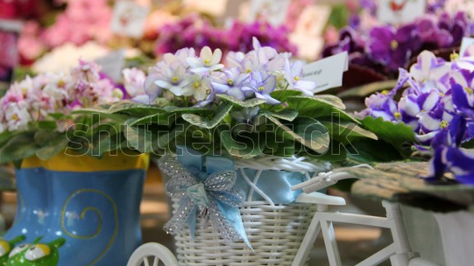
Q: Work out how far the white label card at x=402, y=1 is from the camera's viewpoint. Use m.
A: It's roughly 1.18 meters from the lens.
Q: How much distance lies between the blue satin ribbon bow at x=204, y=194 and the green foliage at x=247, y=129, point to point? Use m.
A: ~0.06 meters
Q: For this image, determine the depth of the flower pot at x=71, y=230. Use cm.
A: That's 92 centimeters.
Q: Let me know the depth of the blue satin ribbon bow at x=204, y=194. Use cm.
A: Roughly 83 centimeters.
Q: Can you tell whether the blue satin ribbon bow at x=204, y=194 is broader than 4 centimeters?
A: Yes.
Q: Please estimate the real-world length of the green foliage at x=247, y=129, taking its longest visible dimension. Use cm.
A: 25 centimeters end to end.
